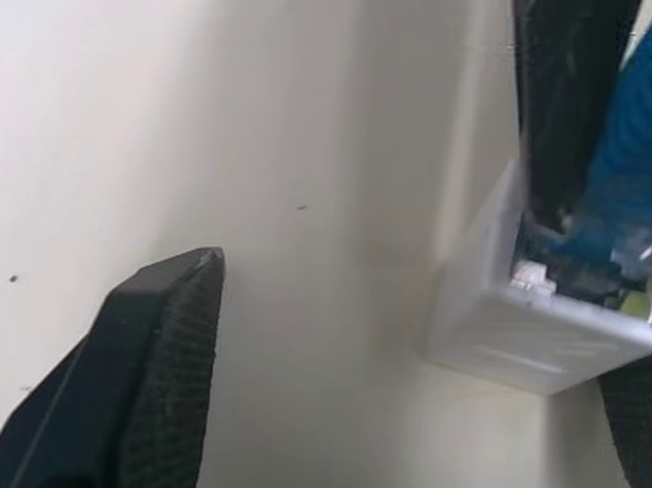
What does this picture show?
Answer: A close view of a pale surface with dark gripper fingers at the lower edges and, on the right, a white container holding assorted items, with black and blue objects at its opening.
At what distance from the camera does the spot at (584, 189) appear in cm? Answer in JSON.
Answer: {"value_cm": 6.1}
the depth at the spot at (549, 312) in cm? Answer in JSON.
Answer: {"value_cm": 7.1}
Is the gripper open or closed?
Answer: The gripper is open, with its two dark fingers spread well apart.
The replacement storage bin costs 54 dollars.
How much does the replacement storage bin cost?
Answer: 54 dollars
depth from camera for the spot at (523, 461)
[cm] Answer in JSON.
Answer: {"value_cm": 9.8}
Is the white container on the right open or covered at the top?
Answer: It is open at the top, with things visible inside.
